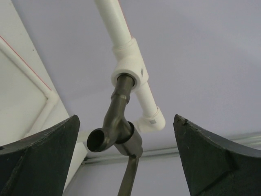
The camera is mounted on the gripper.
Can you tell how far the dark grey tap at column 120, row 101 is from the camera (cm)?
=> 16.9 cm
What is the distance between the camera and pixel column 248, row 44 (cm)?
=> 44.2 cm
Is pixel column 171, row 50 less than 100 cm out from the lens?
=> yes
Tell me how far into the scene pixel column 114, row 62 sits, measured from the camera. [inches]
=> 21.1 in
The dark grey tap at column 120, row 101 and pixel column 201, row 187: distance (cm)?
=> 10.4 cm
